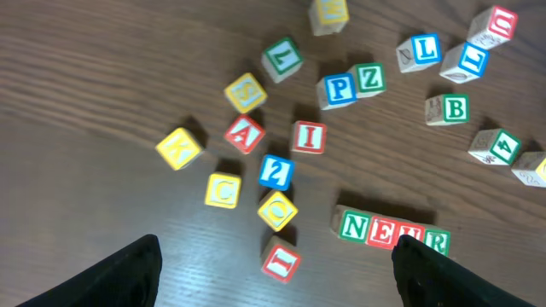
- Left or right: which way does the blue-lettered cube at (336,89) travel to reach the yellow block at (179,148) in this shot?
A) left
B) right
- A)
- Is the gripper opening of 6.1 centimetres wide enough to fit around the blue-lettered cube at (336,89)?
A) Yes
B) No
- A)
- On the screen, which way vertically is the yellow block at (179,148) from the blue-lettered cube at (336,89)? Up or down?
A) up
B) down
- B)
